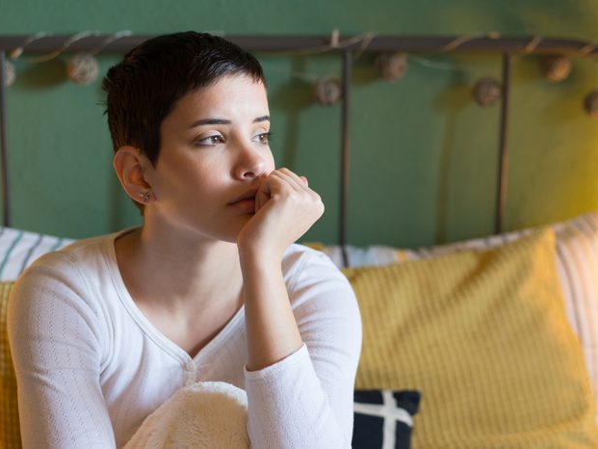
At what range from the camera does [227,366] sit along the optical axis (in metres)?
1.16

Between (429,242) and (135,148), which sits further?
(429,242)

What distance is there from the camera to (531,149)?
1828 mm

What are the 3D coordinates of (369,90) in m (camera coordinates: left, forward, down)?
(-0.16, 1.76, -0.30)

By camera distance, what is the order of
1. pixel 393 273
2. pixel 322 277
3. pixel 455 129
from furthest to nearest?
pixel 455 129, pixel 393 273, pixel 322 277

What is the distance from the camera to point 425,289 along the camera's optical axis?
4.89 ft

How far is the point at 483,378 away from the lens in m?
1.43

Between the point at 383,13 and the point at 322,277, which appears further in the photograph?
the point at 383,13

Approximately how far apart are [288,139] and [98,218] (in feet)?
1.50

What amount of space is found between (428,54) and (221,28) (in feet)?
1.53

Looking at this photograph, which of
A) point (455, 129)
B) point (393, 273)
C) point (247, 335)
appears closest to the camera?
point (247, 335)

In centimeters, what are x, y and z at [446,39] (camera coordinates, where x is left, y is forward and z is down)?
(-32, 170, -40)

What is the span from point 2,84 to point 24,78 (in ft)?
0.30

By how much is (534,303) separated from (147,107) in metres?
0.86

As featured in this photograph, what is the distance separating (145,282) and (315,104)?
744 mm

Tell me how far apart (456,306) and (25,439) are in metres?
0.80

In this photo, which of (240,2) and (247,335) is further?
(240,2)

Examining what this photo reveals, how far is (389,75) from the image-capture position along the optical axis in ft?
5.61

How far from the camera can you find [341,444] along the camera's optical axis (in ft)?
3.37

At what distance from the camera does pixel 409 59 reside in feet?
5.79

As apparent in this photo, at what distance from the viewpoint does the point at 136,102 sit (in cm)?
104

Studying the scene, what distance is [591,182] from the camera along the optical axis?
186cm

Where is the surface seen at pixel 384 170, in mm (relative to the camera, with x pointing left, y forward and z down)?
(-198, 1802, -126)
